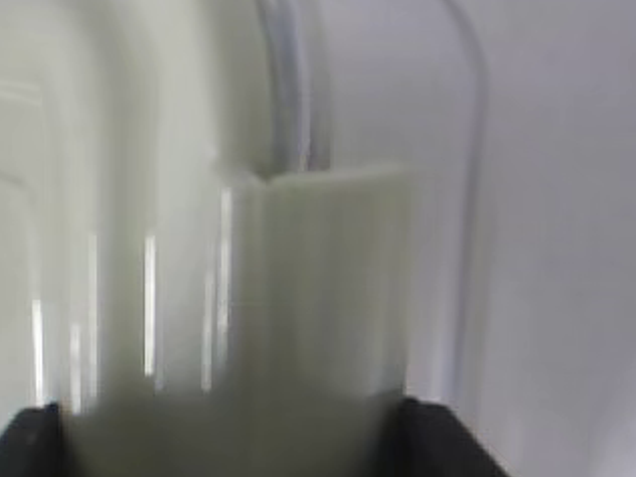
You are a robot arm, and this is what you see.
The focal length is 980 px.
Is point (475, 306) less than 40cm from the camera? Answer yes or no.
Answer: yes
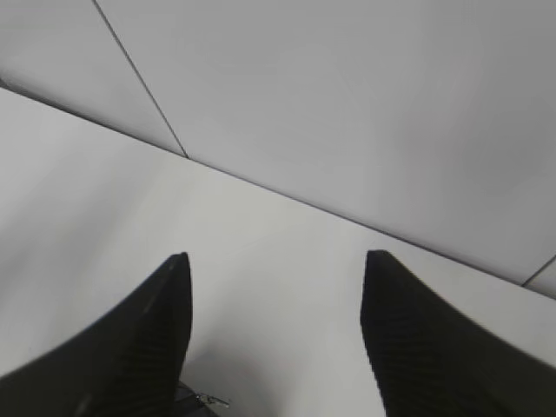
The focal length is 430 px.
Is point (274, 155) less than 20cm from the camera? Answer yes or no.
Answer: no
